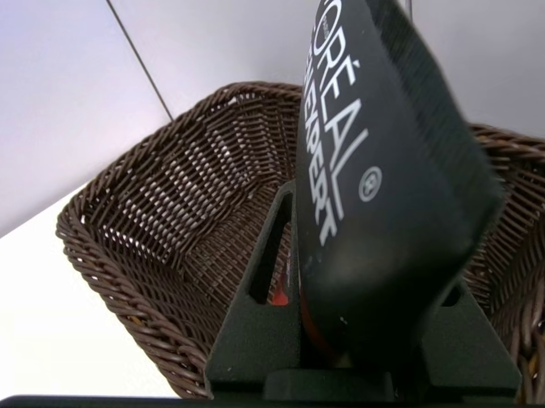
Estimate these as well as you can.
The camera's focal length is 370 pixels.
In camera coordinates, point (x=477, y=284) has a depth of 23.3 cm.
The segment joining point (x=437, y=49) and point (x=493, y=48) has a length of 3.1 cm.
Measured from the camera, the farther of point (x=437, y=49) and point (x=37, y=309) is point (x=37, y=309).
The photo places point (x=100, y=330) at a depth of 31.8 cm.
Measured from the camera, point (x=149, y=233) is 31.0 cm away.
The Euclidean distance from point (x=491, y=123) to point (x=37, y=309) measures 40.5 cm.
